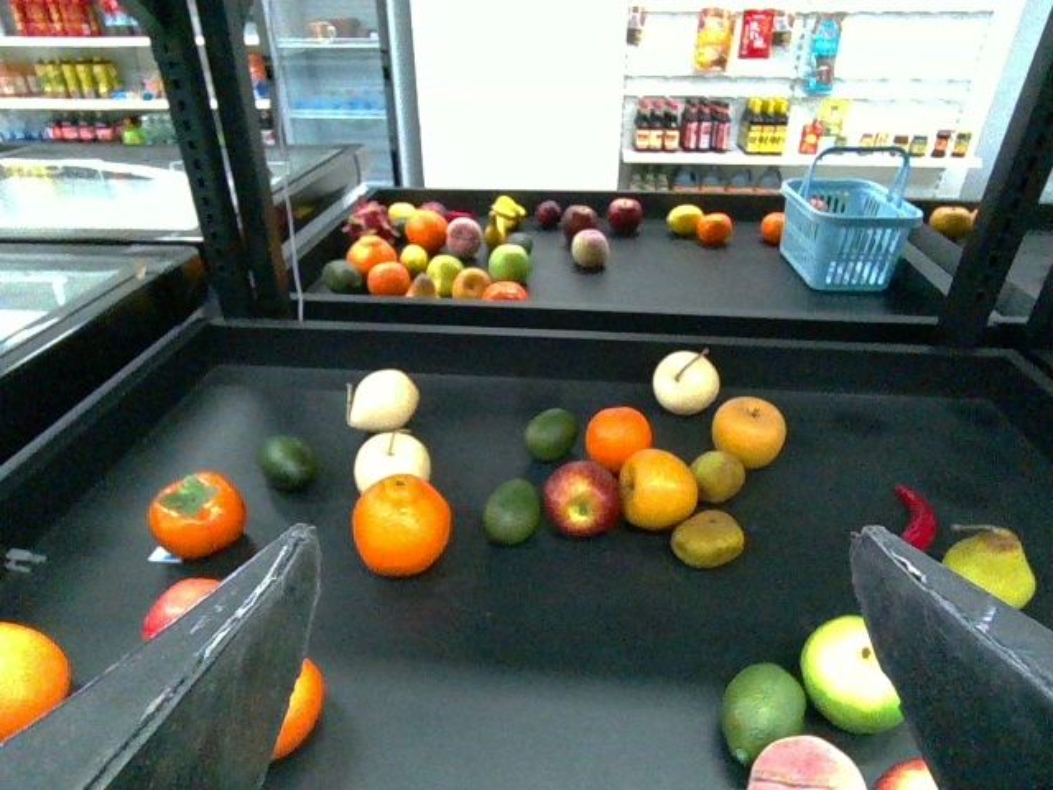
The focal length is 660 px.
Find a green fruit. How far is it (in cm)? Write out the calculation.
Position in the image: (760, 710)
Edge pixels: (722, 732), (799, 684)
Span in pixels = sqrt((799 - 722)**2 + (732 - 684)**2) = 91 px
Physical span ~ 7.1 cm
Distance = focal length * physical span / span in pixels = 660 * 7.1 / 91 = 51.5 cm
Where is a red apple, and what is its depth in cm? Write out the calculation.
Position in the image: (579, 499)
Edge pixels: (574, 461), (589, 535)
Span in pixels = sqrt((589 - 574)**2 + (535 - 461)**2) = 76 px
Physical span ~ 8.1 cm
Distance = focal length * physical span / span in pixels = 660 * 8.1 / 76 = 70.3 cm
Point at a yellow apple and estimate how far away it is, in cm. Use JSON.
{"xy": [749, 432], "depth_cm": 81.3}
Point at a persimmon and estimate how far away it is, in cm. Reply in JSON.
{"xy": [194, 515], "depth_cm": 64.7}
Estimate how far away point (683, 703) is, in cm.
54.0
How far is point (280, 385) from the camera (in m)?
1.01
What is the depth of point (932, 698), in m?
0.08
